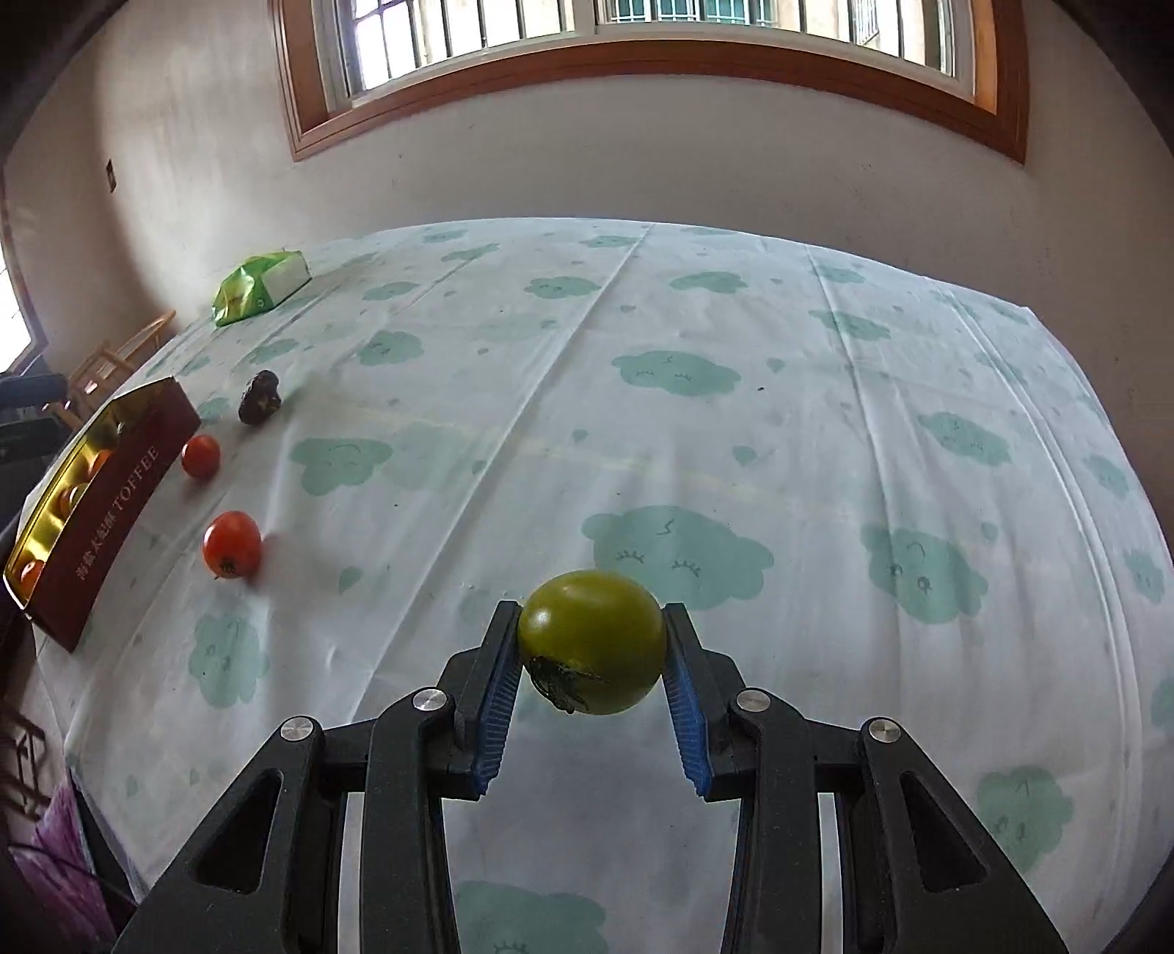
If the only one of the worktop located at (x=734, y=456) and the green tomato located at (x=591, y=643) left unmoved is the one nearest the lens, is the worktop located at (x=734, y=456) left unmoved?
No.
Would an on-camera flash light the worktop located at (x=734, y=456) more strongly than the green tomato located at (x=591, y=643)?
No.
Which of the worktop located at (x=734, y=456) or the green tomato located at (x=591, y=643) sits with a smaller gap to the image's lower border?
The green tomato.
